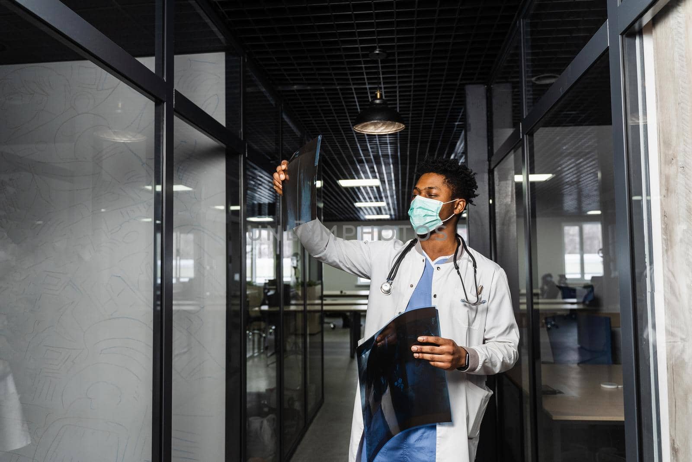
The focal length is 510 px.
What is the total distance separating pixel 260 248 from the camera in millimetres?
3400

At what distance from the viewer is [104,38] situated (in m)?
1.51

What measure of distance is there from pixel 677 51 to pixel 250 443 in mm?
2900

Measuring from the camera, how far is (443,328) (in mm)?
1938

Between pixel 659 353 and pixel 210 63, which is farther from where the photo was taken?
pixel 210 63

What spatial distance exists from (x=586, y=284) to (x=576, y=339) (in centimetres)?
30

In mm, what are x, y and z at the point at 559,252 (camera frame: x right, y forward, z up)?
(879, 2096, -89)

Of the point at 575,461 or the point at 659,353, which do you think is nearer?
the point at 659,353

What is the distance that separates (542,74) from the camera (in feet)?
7.43

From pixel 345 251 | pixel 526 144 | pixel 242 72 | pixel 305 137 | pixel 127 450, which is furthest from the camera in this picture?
pixel 305 137

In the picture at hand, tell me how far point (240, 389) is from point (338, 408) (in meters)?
2.69

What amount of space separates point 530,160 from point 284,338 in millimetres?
2381

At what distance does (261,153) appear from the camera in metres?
3.44

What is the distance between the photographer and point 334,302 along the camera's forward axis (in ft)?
31.4

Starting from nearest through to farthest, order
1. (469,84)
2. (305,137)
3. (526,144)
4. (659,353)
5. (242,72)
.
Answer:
1. (659,353)
2. (526,144)
3. (242,72)
4. (469,84)
5. (305,137)

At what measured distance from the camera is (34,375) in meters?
1.30

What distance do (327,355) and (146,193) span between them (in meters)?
7.08

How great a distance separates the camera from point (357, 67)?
369 centimetres

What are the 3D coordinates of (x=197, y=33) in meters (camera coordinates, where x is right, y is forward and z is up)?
(-0.70, 2.42, 0.94)

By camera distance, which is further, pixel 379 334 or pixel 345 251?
pixel 345 251

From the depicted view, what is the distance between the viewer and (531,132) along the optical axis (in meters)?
2.44

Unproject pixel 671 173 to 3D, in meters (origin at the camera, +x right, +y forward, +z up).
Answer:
(0.73, 1.15, 0.13)

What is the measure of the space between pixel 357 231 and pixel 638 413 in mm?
8258
